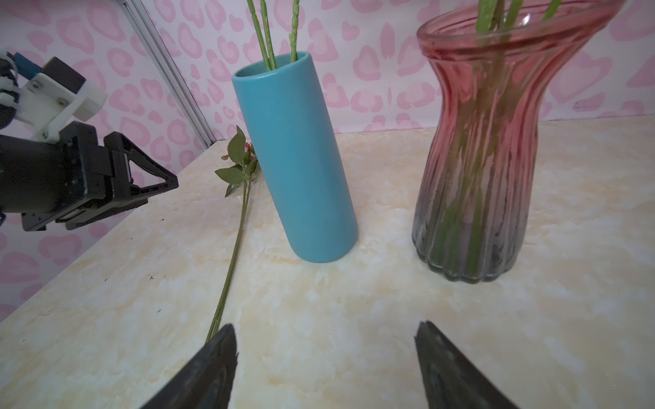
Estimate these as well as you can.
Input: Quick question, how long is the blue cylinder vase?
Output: 205 millimeters
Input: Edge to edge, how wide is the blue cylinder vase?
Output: 80 millimeters
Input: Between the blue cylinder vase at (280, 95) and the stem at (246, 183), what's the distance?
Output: 320 millimeters
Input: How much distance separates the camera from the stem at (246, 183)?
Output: 473 millimeters
